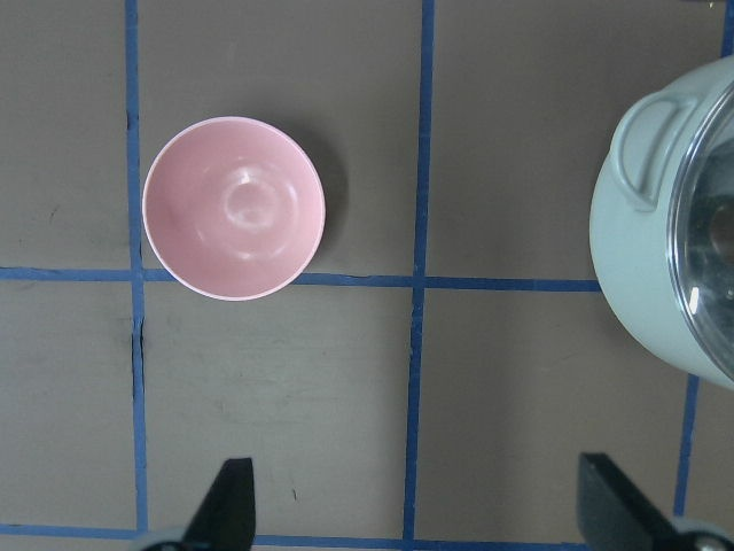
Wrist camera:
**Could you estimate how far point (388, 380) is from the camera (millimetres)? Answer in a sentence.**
Point (388, 380) is at a depth of 456 mm.

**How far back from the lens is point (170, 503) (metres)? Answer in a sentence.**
From the lens, point (170, 503) is about 0.472 m away.

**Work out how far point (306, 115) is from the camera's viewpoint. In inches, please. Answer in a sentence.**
The distance from the camera to point (306, 115) is 17.0 in.

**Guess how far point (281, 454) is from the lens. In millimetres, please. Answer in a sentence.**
Point (281, 454) appears at a camera distance of 465 mm.

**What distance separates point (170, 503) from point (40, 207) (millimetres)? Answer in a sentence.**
Point (170, 503) and point (40, 207) sit about 279 mm from each other.

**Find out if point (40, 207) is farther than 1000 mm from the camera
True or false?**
false

